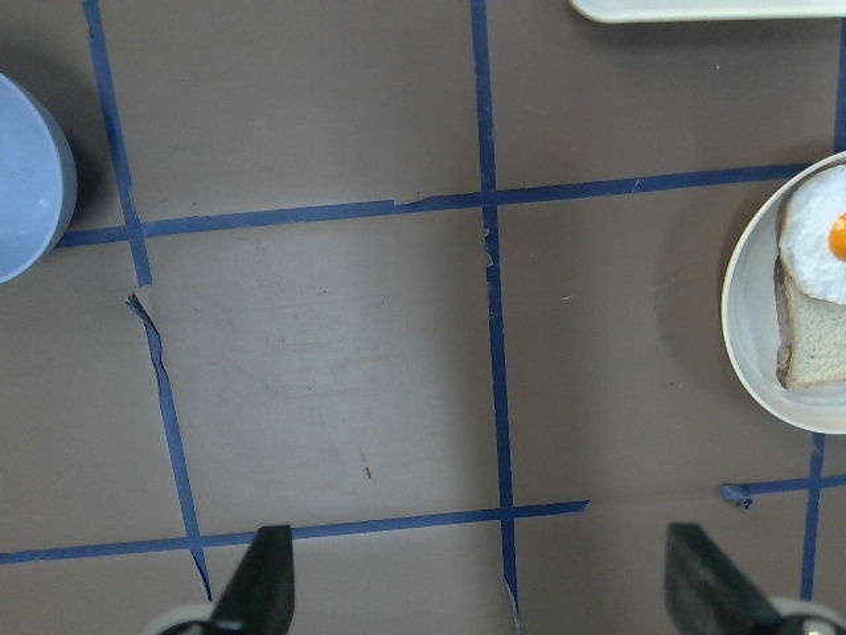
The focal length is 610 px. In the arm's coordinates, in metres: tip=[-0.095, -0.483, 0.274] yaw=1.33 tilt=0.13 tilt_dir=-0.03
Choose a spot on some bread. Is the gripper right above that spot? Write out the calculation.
Bread: pixel (812, 324)
Going straight down, the gripper lands at: (433, 310)
Gap right in the picture ≈ 0.262 m
Gap up in the picture ≈ -0.010 m
Picture right, in the arm's axes = (cos(yaw), sin(yaw)) = (cos(1.33), sin(1.33)) = (0.238, 0.971)
Picture up, in the arm's axes = (-sin(yaw), cos(yaw)) = (-0.971, 0.238)
Move = gap right · picture right + gap up · picture up = 0.262 · (0.238, 0.971) + (-0.010) · (-0.971, 0.238) = (0.072, 0.252) m
Goal = tip + move = (-0.095, -0.483) + (0.072, 0.252) = (-0.023, -0.231) m
Length of the move = √(0.072² + 0.252²) = 0.262 m
Lined up (within 0.02 m)? 0.262 ≥ 0.02, so no
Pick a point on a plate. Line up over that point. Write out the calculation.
Plate: pixel (750, 323)
Going straight down, the gripper lands at: (433, 310)
Gap right in the picture ≈ 0.222 m
Gap up in the picture ≈ -0.010 m
Picture right, in the arm's axes = (cos(yaw), sin(yaw)) = (cos(1.33), sin(1.33)) = (0.238, 0.971)
Picture up, in the arm's axes = (-sin(yaw), cos(yaw)) = (-0.971, 0.238)
Move = gap right · picture right + gap up · picture up = 0.222 · (0.238, 0.971) + (-0.010) · (-0.971, 0.238) = (0.063, 0.213) m
Goal = tip + move = (-0.095, -0.483) + (0.063, 0.213) = (-0.032, -0.270) m
Length of the move = √(0.063² + 0.213²) = 0.222 m
Lined up before the move (within 0.02 m)? 0.222 ≥ 0.02, so no
